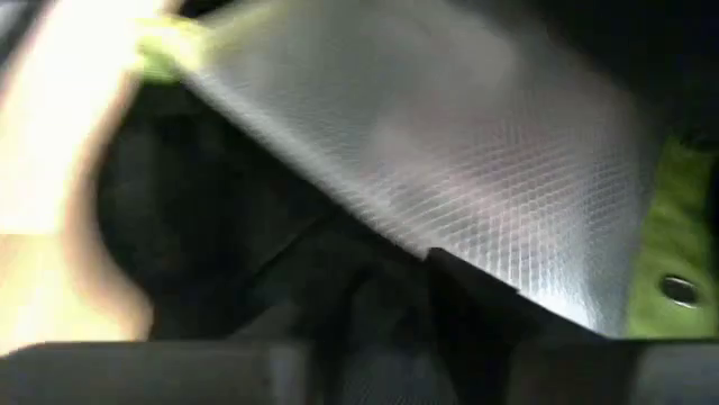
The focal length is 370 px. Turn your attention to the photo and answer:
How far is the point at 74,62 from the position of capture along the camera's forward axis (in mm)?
206

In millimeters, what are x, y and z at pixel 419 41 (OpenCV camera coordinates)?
(42, -115, 255)

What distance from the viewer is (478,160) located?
209mm

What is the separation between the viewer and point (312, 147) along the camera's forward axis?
0.20 m

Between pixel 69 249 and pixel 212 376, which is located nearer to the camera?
pixel 212 376

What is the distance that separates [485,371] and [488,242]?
0.12 meters

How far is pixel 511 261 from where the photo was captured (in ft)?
0.58

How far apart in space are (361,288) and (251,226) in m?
0.06

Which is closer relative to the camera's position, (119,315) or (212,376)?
(212,376)

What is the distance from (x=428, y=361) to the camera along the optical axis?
0.505 feet

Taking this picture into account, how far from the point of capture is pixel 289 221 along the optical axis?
0.18 metres

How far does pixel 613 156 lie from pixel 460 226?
0.394 ft

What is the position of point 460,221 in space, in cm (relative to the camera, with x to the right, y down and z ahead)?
(5.1, 0.9, 18.6)

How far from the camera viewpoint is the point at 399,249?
18.0cm

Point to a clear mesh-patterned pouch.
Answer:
(449, 158)

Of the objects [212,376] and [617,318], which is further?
[617,318]

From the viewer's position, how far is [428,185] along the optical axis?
0.20 m
